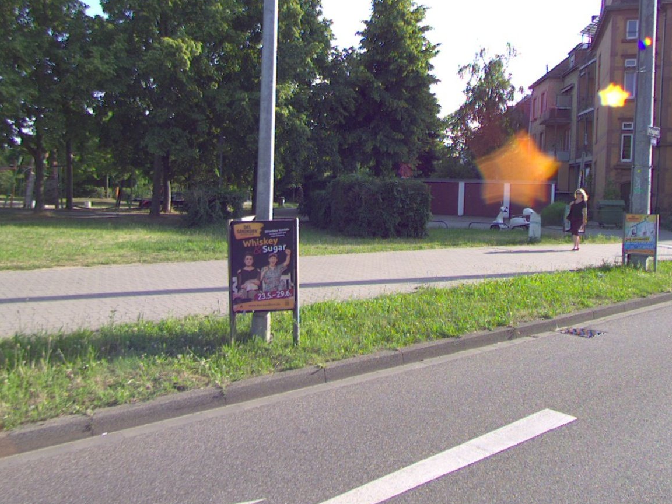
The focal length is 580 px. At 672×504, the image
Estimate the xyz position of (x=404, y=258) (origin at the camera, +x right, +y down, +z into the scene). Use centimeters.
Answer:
(148, 11, 1260)

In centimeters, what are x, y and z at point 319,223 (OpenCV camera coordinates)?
(-61, -105, 2201)

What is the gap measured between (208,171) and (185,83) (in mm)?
14151

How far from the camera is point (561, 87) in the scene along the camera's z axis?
54378 millimetres

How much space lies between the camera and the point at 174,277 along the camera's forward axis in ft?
28.8

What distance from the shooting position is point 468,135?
5356cm

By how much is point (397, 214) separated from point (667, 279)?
27.9 ft

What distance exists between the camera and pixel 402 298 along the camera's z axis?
312 inches

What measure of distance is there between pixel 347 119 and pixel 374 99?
1991 millimetres

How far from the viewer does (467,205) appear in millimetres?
38168

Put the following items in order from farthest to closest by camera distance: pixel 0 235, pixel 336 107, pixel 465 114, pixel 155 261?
pixel 465 114 > pixel 336 107 > pixel 0 235 > pixel 155 261

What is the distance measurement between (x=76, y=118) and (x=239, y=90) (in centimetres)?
695

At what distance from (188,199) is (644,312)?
14.4 meters

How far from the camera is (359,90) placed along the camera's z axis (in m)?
27.1

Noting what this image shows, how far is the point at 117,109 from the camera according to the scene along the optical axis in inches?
931

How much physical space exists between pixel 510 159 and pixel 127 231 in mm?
48075

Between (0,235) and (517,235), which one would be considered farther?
(517,235)

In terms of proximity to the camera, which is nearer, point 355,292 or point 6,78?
point 355,292

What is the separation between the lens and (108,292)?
292 inches

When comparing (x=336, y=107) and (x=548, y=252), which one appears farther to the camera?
(x=336, y=107)

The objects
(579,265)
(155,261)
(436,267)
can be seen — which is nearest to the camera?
(155,261)

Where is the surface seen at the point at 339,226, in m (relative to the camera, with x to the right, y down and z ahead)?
(0.13, -0.83, 19.57)

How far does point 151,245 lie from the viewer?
12374 millimetres
